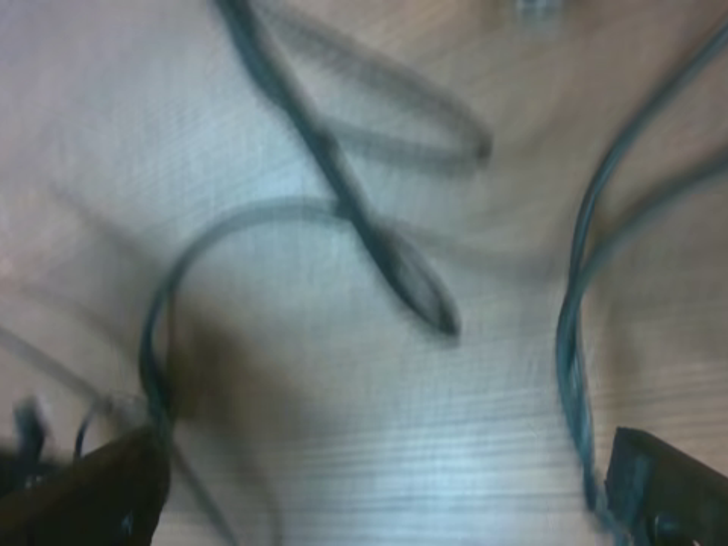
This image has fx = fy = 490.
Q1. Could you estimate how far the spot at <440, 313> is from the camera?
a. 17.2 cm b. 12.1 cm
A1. a

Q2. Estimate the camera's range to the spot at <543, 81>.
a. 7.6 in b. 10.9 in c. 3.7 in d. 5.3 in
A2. d

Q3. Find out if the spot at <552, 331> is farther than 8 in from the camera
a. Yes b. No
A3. b

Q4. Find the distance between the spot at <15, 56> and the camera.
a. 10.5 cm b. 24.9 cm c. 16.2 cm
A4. b

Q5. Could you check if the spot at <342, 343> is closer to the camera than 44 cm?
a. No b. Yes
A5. b

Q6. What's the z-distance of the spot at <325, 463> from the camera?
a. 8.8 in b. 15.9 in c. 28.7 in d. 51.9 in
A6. a

